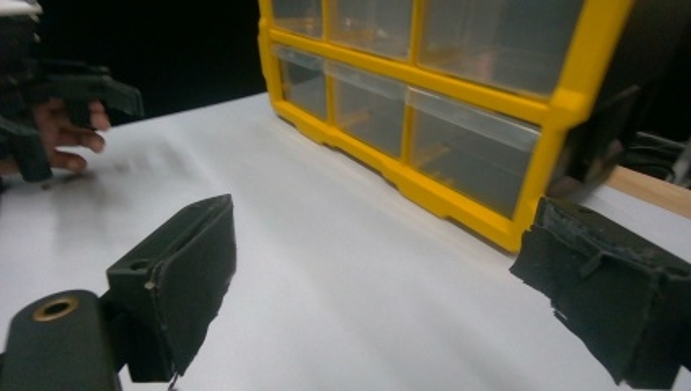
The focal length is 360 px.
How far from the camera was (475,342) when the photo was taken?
217 millimetres

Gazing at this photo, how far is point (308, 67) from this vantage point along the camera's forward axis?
0.40 meters

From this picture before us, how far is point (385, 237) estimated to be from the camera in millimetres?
300

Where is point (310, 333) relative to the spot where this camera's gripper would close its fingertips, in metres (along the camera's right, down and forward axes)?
(-0.031, 0.083, 0.115)

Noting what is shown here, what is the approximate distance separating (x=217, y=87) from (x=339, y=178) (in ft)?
1.58

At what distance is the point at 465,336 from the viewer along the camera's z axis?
222 millimetres

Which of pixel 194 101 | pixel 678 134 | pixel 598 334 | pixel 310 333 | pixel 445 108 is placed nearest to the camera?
pixel 598 334

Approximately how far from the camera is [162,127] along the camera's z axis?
50.5 centimetres

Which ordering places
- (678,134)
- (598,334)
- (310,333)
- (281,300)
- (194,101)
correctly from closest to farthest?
(598,334) → (310,333) → (281,300) → (194,101) → (678,134)

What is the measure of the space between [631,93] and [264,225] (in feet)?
0.98

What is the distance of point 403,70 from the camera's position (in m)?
0.29

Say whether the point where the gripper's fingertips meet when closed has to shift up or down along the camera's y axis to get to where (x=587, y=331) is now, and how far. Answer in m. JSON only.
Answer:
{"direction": "down", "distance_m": 0.023}

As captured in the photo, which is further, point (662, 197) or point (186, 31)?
point (186, 31)

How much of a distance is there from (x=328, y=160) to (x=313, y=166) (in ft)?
0.07

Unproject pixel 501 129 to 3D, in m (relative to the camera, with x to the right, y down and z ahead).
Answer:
(0.106, -0.044, 0.240)

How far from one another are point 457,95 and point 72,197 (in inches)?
15.33

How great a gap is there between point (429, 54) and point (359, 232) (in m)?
0.15

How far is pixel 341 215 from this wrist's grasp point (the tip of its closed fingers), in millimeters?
214

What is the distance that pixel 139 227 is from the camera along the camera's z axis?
0.32 metres

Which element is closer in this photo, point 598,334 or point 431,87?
point 598,334

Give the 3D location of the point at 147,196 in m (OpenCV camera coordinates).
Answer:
(-0.203, 0.001, 0.363)

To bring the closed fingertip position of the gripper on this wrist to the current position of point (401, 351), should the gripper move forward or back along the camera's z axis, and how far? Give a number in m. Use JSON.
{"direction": "forward", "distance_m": 0.103}

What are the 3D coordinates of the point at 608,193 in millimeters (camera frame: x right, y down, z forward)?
(255, -2, 339)

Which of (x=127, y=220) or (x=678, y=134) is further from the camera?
(x=678, y=134)

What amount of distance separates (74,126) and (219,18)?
41.7 centimetres

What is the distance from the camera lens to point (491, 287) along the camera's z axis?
0.25 m

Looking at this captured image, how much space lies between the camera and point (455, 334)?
22.3 centimetres
